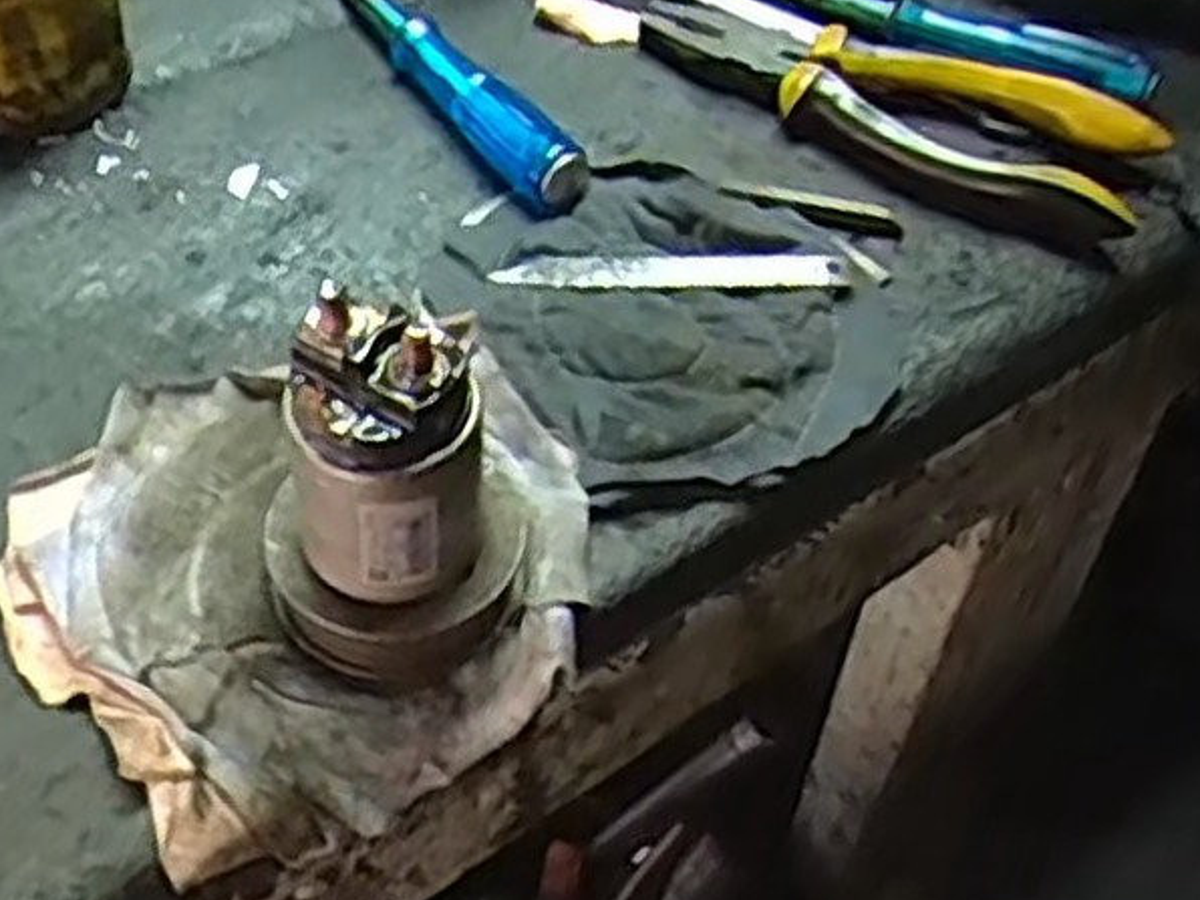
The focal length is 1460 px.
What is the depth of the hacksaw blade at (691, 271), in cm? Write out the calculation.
Edge pixels: (489, 273), (851, 273)
True span ≈ 12.5 cm
Apparent span = 851 − 489 = 362 px
Depth = focal length × true span ÷ apparent span = 1460 × 12.5 ÷ 362 = 50.4 cm
